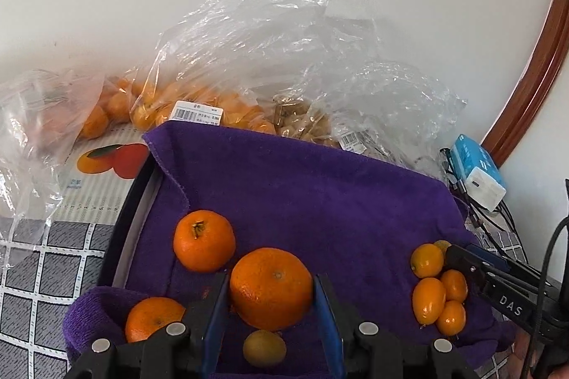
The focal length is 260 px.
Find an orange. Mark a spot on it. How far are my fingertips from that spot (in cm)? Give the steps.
Where the fingertips would meet: pixel (271, 281), depth ≈ 13.1 cm
Orange: pixel (270, 287), depth ≈ 10.4 cm
Ahead = object depth - fingertip depth = 10.4 - 13.1 = -2.7 cm
Right of the fingertips ≈ 0.0 cm
Down from the fingertips ≈ -0.5 cm
Distance = √(ahead² + right² + down²) = √((-2.7)² + 0.0² + (-0.5)²) = 2.7 cm
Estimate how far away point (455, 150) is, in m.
0.418
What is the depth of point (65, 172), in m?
0.195
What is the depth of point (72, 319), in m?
0.099
